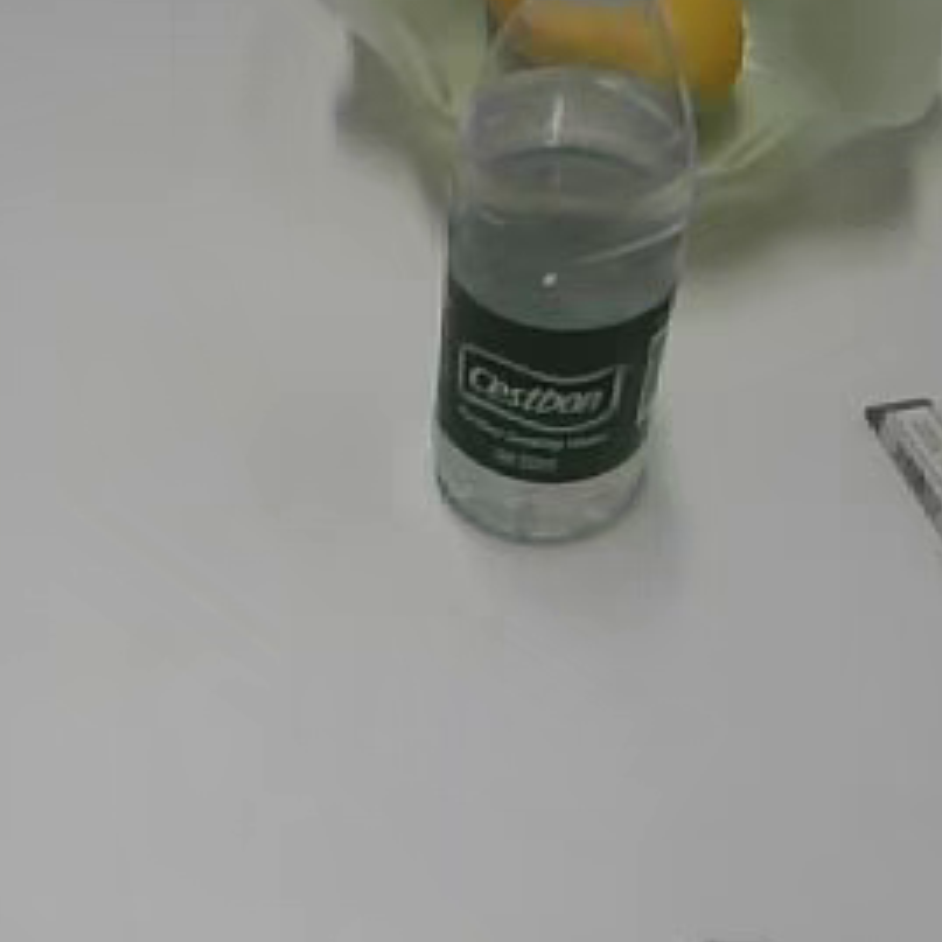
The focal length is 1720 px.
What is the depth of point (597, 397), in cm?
43.4
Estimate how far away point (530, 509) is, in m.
0.463
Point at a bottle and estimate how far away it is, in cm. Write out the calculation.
Position in the image: (572, 190)
Opposite edges: (457, 182), (686, 218)
Apparent size = sqrt((686 - 457)**2 + (218 - 182)**2) = 232 px
Actual size ~ 5.4 cm
Distance = focal length * actual size / apparent size = 1720 * 5.4 / 232 = 40.0 cm
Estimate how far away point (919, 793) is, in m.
0.419
